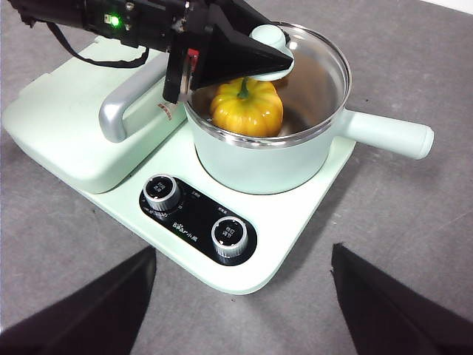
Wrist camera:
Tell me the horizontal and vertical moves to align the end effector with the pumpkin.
5 millimeters to the right, 14 millimeters up.
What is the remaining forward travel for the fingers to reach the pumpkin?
243 millimeters.
